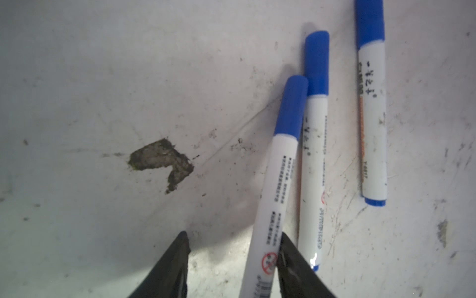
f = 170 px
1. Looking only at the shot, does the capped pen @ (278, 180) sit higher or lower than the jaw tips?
higher
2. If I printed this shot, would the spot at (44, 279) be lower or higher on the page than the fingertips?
lower
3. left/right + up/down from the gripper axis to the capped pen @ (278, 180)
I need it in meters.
right by 0.023 meters; up by 0.036 meters
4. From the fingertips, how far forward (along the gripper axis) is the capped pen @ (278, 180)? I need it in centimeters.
0.6 centimeters
